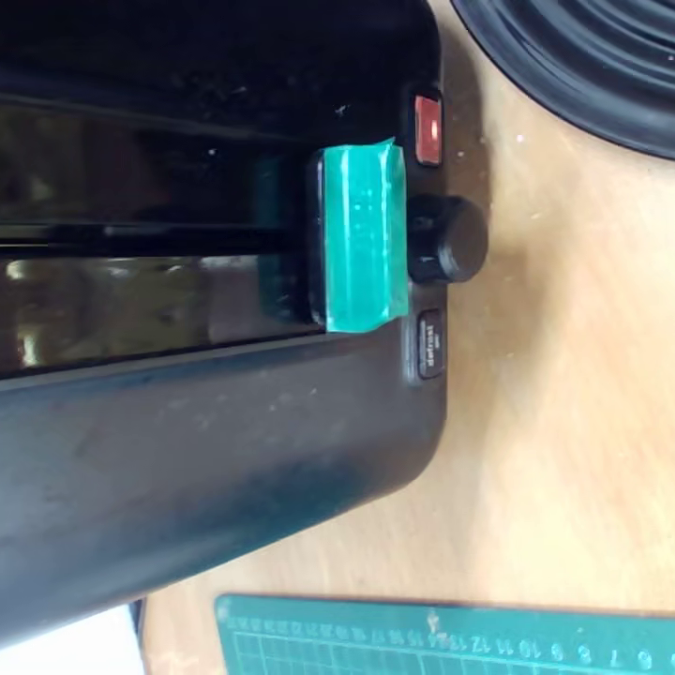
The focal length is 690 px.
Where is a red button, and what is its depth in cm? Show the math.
Position in the image: (427, 106)
Endpoints: (428, 97), (428, 165)
Span in pixels = 165 - 97 = 68 px
True span ≈ 2.8 cm
Distance = focal length × true span / span in pixels = 690 × 2.8 / 68 = 28.4 cm
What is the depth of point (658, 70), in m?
0.270
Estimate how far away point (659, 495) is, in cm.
30.9
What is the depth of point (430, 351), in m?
0.314
